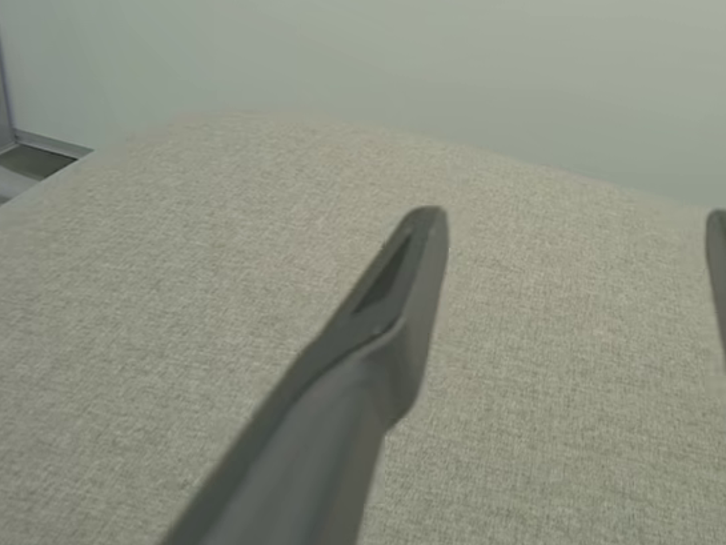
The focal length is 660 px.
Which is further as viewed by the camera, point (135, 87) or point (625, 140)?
point (135, 87)

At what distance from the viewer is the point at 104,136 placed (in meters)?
0.966

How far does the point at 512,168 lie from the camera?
437mm

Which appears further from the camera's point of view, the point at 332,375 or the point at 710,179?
the point at 710,179

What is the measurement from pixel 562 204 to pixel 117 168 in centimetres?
26.3

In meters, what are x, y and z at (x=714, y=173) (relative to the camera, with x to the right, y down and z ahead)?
(0.402, -0.111, 0.679)

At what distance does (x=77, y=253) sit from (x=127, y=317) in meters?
0.058

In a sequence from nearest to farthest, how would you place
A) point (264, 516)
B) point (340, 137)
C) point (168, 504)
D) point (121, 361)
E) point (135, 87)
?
point (264, 516), point (168, 504), point (121, 361), point (340, 137), point (135, 87)

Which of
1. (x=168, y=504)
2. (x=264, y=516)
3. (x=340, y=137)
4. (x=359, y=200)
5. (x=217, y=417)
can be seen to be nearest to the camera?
(x=264, y=516)

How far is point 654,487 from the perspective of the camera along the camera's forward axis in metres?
0.234

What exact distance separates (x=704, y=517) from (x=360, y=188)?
0.257 meters

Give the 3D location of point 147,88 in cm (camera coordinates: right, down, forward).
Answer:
(-26.5, -23.5, 90.2)

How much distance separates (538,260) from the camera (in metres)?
0.344

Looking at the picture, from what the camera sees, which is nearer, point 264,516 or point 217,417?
point 264,516

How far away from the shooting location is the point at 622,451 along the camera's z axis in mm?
246

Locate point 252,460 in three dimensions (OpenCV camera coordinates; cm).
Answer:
(-1.0, 1.8, 7.3)

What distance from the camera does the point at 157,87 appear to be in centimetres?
89.4

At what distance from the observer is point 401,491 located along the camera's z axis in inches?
9.37

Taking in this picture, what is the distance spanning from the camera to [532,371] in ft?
0.912

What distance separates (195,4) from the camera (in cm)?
81.0

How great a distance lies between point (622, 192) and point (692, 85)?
0.301 metres

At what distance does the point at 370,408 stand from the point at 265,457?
0.014 meters

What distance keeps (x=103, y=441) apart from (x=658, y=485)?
0.646 feet
